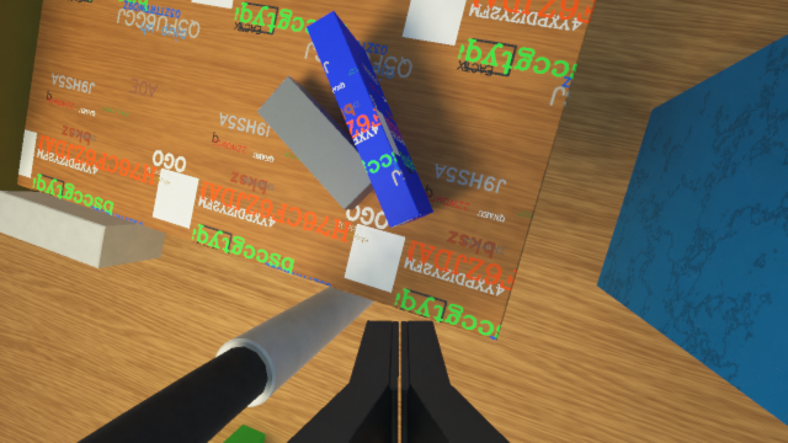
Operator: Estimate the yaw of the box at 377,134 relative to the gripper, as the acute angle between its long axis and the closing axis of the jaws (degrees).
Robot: About 66 degrees
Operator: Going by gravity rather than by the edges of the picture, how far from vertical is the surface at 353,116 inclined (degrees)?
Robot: About 90 degrees
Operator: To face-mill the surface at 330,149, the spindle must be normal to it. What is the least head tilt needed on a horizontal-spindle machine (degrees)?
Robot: About 90 degrees
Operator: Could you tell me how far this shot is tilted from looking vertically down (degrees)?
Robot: About 14 degrees
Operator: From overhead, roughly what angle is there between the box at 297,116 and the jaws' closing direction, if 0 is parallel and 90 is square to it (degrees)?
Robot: About 46 degrees
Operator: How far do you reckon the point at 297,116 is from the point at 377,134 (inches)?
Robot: About 5in
